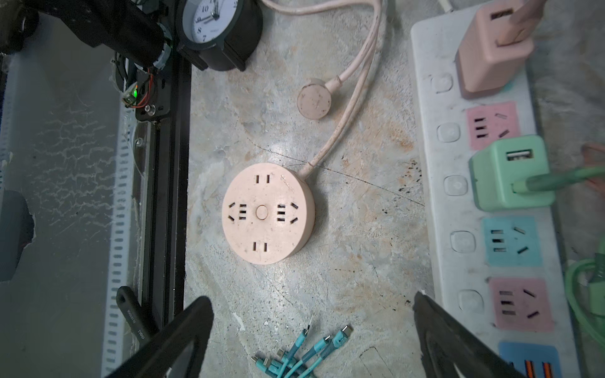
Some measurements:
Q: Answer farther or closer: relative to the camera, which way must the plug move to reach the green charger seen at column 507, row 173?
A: Closer
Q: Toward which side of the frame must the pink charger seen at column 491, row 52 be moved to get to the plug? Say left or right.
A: Left
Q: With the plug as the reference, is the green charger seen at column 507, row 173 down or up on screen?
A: Down
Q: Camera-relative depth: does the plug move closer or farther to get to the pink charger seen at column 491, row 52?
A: Closer
